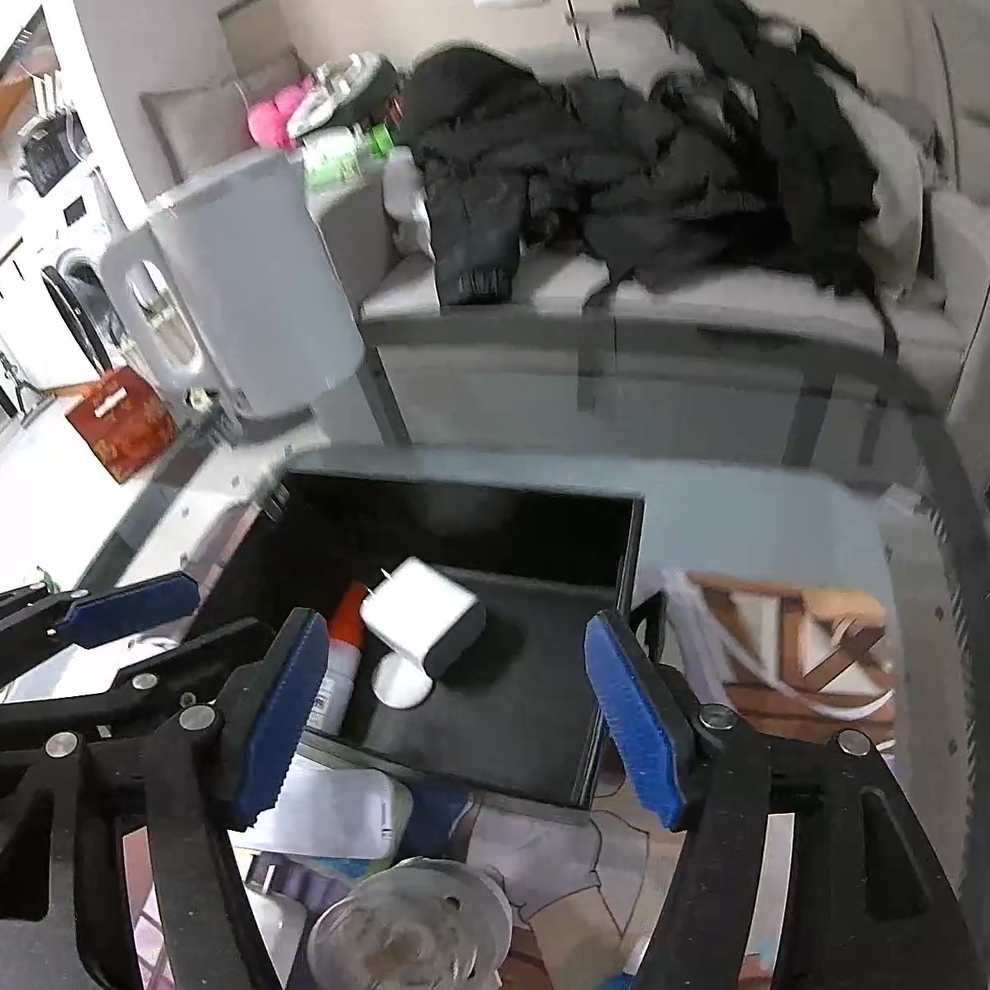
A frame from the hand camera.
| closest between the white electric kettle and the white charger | the white charger |
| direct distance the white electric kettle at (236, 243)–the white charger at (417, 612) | 31 centimetres |
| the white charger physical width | 5 centimetres |
